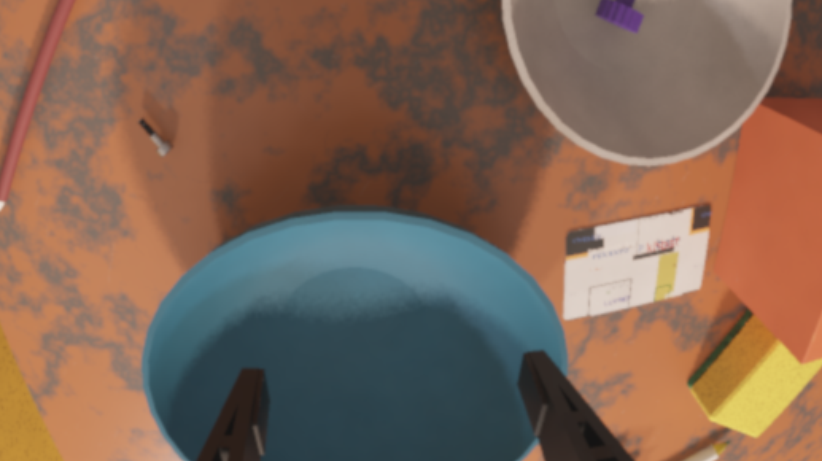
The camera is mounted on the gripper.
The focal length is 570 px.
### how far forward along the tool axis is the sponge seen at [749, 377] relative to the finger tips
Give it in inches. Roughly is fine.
Around 3 inches forward.

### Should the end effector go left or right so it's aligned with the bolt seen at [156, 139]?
I'd say left.

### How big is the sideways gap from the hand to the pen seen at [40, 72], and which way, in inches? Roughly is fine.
6 inches left or so.

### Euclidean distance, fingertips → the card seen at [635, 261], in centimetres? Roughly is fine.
Roughly 19 centimetres.

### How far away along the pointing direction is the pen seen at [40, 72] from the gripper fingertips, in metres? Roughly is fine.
Looks like 0.12 metres.

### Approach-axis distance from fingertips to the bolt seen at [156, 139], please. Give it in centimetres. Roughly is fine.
That'd be 12 centimetres.

